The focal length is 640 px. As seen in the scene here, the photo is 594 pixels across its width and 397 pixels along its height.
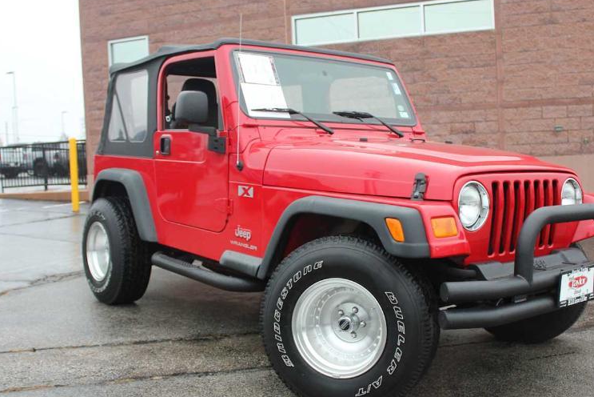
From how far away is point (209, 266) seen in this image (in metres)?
4.46

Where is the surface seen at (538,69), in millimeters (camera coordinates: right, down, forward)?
(4004, -2141, 10521)

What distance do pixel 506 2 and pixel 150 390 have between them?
30.9ft

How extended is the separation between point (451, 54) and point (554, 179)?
26.4ft

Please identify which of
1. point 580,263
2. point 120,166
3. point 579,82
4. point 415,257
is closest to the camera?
point 415,257

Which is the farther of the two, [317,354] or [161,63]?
[161,63]

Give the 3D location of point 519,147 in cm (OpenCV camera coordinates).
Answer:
(376, -86, 1071)

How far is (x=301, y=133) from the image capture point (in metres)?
4.02

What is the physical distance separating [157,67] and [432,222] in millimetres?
2813

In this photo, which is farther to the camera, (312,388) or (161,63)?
(161,63)

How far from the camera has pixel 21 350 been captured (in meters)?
4.18

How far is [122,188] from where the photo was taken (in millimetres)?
5360

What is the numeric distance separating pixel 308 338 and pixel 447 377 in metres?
0.91

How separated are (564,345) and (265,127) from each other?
7.92 feet

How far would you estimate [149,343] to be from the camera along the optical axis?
169 inches

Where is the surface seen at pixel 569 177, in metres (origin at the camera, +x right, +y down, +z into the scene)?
(1.52, -0.12, 3.52)

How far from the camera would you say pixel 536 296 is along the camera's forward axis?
309 cm

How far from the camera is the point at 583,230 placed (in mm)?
3639

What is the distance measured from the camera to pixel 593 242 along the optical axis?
673 cm

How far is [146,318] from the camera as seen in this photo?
16.3 feet

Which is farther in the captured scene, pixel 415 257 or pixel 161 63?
pixel 161 63

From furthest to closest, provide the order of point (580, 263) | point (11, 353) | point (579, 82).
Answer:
point (579, 82) > point (11, 353) > point (580, 263)

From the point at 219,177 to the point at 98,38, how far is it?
11.3 m
